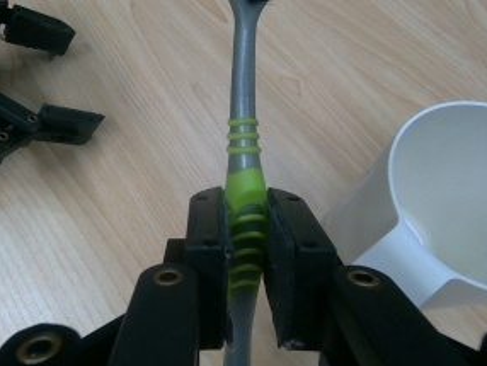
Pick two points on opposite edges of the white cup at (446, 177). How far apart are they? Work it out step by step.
True size ≈ 7.9 cm
Opposite edges: (446, 102), (446, 305)
Size in pixels = 305 − 102 = 203 px
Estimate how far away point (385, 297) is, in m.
0.066
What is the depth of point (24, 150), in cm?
24.1
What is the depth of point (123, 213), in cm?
22.7
